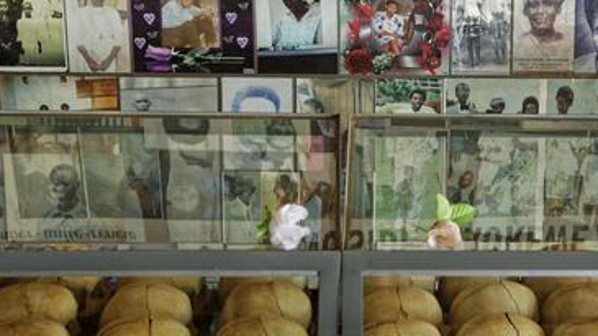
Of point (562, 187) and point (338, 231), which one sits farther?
point (562, 187)

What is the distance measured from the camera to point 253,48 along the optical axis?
2910 mm

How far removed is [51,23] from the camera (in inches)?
115

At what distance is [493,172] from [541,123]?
0.25 metres

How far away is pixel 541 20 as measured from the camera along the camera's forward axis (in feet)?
9.32

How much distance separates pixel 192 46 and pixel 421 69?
0.84 metres

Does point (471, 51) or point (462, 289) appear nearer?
point (462, 289)

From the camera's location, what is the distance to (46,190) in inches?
66.6

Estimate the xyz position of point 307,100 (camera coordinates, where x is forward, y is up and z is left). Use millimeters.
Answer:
(2964, 251, -32)

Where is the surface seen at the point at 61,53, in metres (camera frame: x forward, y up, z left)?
(2.93, 0.41, 0.85)

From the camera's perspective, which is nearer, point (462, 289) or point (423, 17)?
point (462, 289)

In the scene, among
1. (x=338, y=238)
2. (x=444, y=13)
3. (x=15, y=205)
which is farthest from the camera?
(x=444, y=13)

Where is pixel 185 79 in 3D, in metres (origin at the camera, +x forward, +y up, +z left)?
(2.94, 0.32, 0.41)

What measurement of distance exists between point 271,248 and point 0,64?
2007mm

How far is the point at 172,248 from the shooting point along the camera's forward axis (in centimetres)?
133

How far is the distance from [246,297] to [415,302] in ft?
0.96

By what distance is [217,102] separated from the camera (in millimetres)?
2962

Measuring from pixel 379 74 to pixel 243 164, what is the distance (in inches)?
49.3

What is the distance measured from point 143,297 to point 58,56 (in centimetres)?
177

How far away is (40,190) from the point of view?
1.70 meters

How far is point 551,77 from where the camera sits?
2.89 m

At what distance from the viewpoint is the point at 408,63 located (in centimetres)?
291

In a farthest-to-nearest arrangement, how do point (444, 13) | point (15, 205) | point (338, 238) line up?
point (444, 13) > point (15, 205) > point (338, 238)
